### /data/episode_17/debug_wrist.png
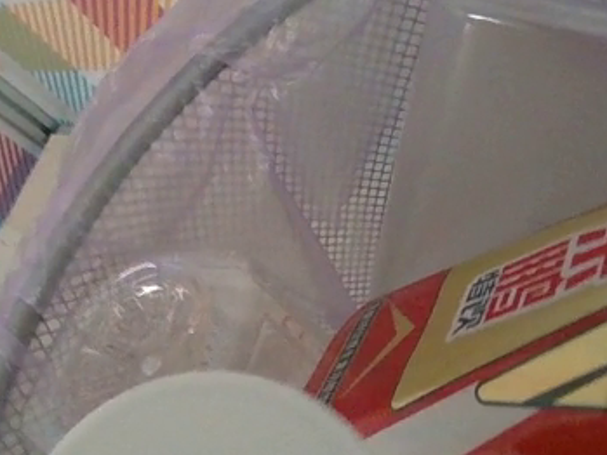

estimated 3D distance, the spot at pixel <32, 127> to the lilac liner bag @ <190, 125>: 0.657 m
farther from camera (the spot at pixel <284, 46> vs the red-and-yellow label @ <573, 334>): The spot at pixel <284, 46>
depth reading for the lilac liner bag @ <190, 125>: 0.166 m
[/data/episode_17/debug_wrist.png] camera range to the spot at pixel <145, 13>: 0.475 m
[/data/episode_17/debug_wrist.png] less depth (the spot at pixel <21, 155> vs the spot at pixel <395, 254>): The spot at pixel <395, 254>
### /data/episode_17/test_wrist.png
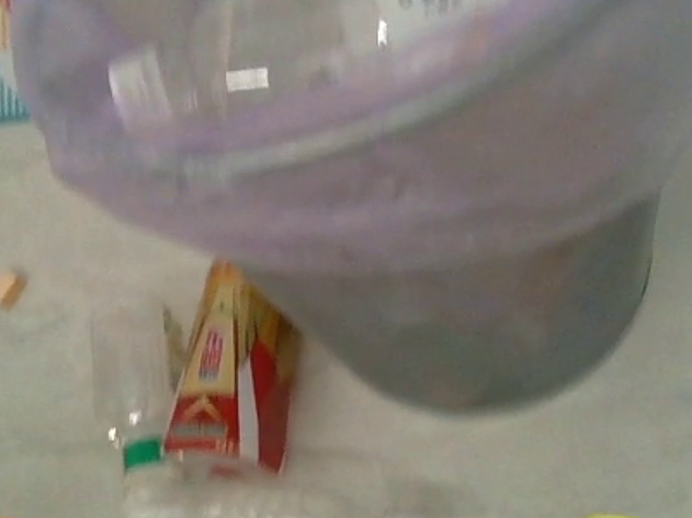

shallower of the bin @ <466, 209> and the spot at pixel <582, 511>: The bin @ <466, 209>
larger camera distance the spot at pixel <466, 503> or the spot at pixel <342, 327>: The spot at pixel <466, 503>
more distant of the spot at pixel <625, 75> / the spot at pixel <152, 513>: The spot at pixel <152, 513>
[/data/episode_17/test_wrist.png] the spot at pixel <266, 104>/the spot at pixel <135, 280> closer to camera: The spot at pixel <266, 104>
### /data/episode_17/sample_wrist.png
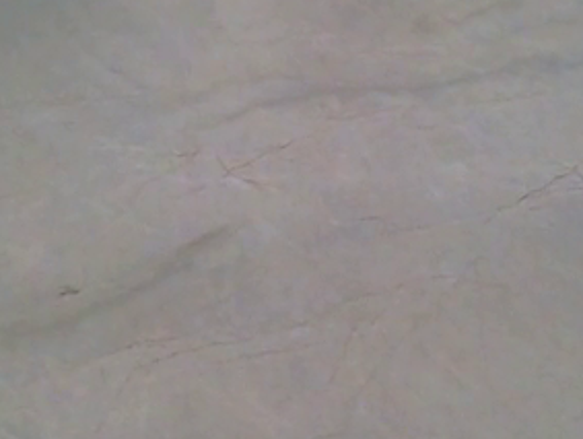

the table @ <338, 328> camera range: 0.196 m
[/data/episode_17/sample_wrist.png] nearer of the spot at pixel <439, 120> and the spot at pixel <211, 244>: The spot at pixel <211, 244>
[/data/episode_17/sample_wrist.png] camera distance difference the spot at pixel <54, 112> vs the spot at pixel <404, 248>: 0.043 m
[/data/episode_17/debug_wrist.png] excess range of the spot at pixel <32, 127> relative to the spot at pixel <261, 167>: 0.580 m
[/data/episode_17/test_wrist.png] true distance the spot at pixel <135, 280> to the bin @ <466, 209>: 0.429 m
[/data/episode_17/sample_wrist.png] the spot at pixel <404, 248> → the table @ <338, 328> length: 0.032 m
